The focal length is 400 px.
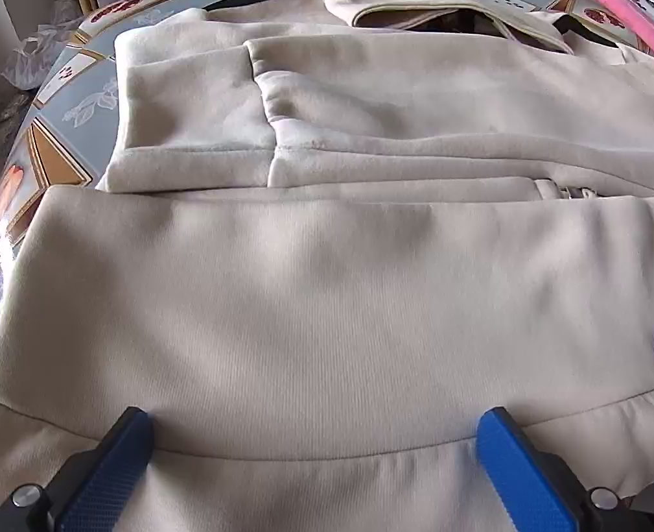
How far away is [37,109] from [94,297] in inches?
9.66

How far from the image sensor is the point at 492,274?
0.428ft

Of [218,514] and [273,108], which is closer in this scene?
[218,514]

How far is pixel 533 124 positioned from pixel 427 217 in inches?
4.43

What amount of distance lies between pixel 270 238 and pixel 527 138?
11.9cm

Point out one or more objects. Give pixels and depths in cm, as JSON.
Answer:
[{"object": "beige jacket", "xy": [343, 290], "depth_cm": 12.5}]

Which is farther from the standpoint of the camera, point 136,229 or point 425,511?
point 136,229

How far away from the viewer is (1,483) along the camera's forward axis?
0.243 feet

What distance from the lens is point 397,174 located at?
14.6 cm

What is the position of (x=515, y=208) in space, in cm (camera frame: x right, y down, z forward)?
(7.3, -2.3, 14.1)

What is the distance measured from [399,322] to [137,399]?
0.084 meters

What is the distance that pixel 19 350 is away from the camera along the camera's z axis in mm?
96

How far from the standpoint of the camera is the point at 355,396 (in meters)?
0.109

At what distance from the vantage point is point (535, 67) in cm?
22.9

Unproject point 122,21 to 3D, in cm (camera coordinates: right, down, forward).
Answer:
(-20.0, -25.4, 30.7)

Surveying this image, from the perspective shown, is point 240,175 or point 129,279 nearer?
point 129,279

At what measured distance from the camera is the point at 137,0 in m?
0.343

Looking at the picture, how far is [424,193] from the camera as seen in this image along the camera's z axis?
0.142 meters
